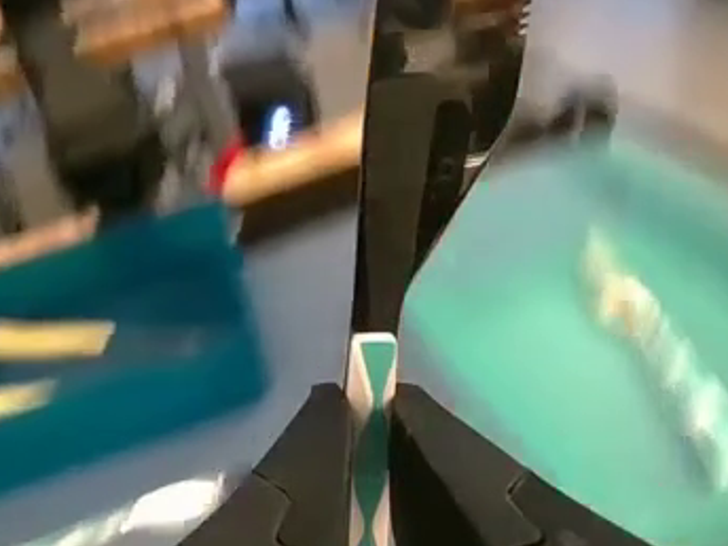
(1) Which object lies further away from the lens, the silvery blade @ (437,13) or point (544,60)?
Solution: That would be point (544,60).
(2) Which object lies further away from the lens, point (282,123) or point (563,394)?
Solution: That would be point (282,123).
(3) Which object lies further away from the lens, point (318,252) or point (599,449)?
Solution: That would be point (318,252).
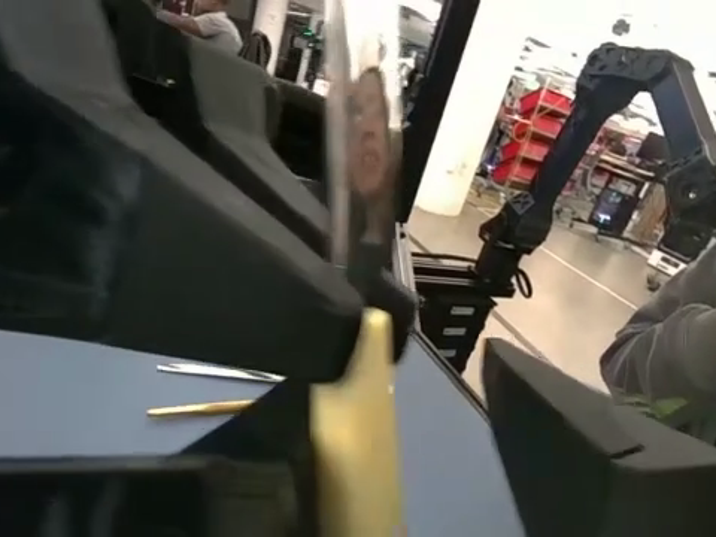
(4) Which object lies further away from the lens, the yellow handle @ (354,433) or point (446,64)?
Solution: That would be point (446,64).
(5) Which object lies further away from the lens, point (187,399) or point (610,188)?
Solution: That would be point (610,188).
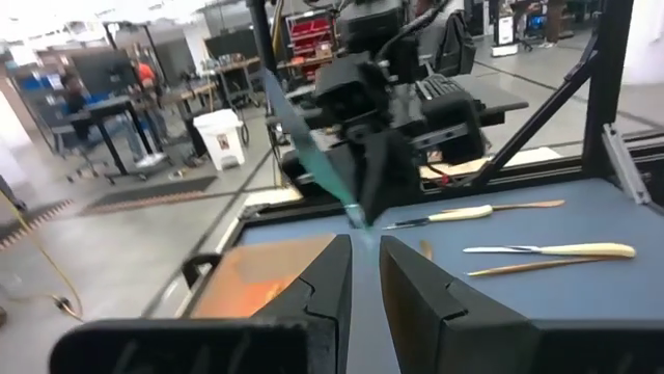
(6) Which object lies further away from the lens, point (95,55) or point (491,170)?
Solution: That would be point (95,55).
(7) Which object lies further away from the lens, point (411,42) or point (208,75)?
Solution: That would be point (208,75).
